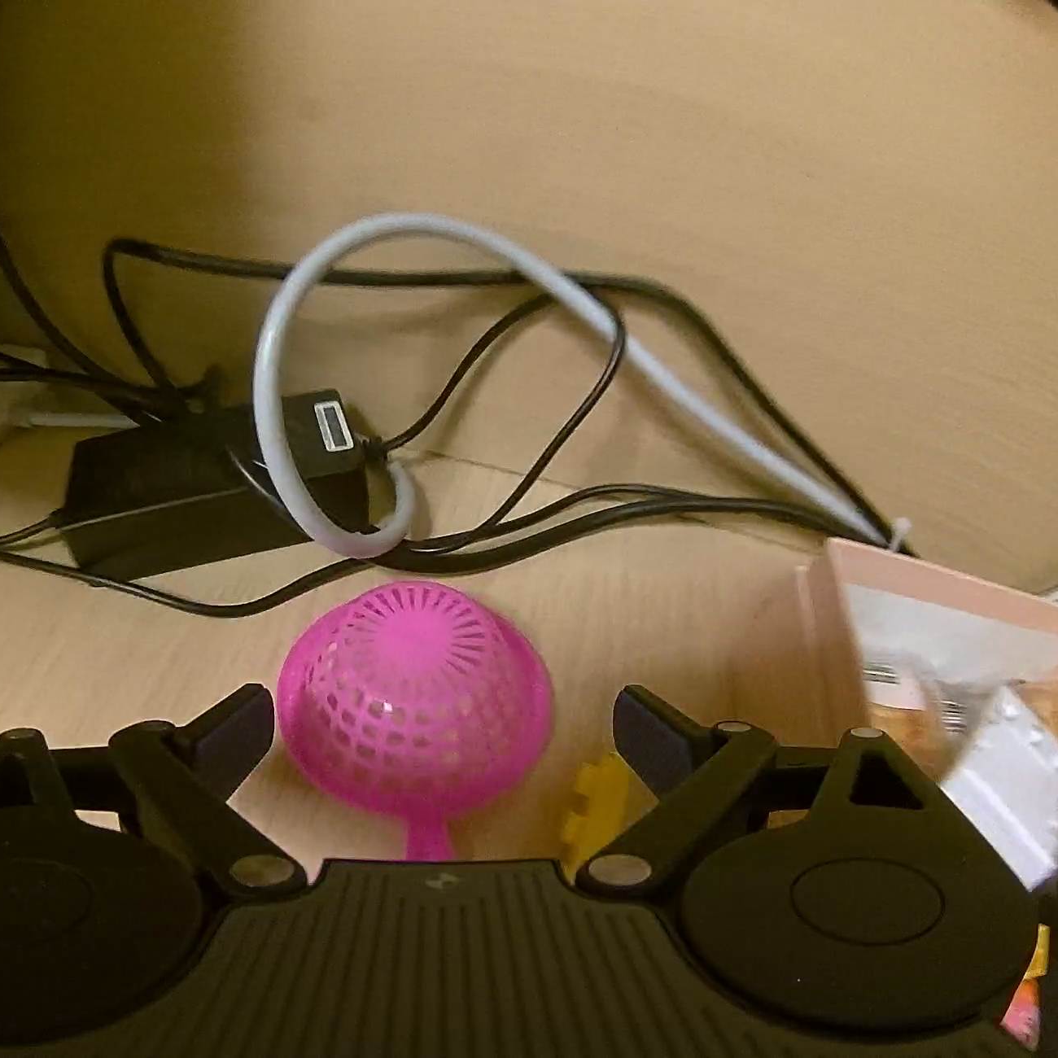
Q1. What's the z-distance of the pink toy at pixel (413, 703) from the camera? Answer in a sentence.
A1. I'd say 158 millimeters.

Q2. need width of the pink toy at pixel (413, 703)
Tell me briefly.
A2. Roughly 74 millimeters.

